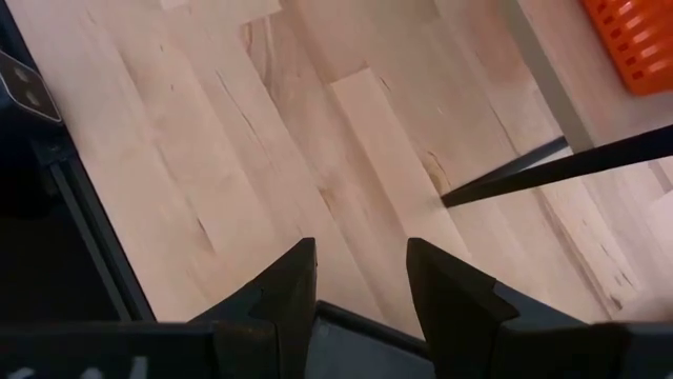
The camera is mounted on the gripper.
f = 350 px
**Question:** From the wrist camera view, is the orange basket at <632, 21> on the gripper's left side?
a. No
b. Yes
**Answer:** a

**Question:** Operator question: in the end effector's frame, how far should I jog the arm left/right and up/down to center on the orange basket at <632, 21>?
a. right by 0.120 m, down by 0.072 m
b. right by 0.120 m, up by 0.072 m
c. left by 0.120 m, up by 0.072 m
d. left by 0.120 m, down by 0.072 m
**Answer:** b

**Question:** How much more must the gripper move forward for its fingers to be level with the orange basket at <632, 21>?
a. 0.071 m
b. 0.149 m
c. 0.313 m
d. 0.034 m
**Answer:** a

